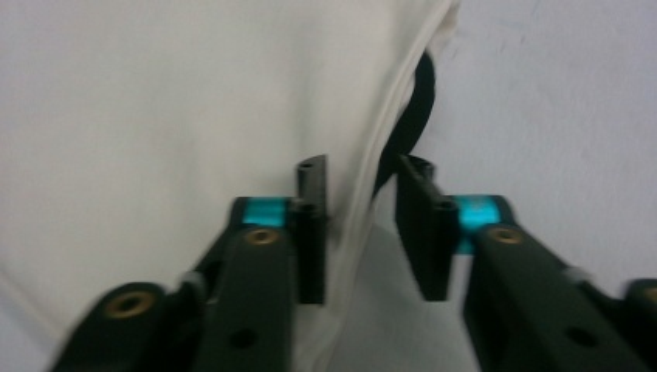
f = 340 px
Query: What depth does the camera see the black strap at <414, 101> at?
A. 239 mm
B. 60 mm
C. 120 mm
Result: C
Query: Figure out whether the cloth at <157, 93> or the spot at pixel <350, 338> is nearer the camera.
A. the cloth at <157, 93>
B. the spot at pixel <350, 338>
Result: B
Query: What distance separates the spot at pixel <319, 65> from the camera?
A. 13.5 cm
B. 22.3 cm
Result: A
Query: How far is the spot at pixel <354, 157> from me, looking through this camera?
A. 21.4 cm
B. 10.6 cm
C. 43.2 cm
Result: B
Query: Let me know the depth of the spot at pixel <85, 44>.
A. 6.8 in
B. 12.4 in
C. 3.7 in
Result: A
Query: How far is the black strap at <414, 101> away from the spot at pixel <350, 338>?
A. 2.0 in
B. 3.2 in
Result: B
